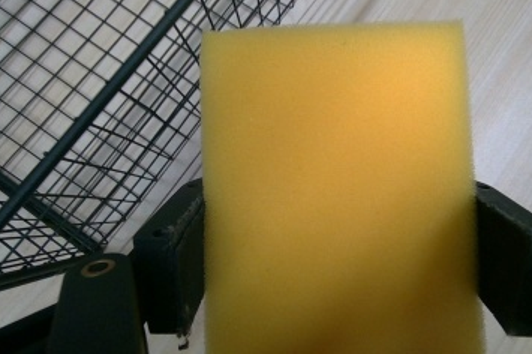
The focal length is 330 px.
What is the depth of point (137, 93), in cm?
17.3
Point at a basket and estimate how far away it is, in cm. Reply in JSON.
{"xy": [93, 71], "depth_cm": 17.3}
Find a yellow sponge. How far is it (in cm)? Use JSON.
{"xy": [340, 263], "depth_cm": 7.9}
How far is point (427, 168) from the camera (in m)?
0.080
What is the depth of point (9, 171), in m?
0.166
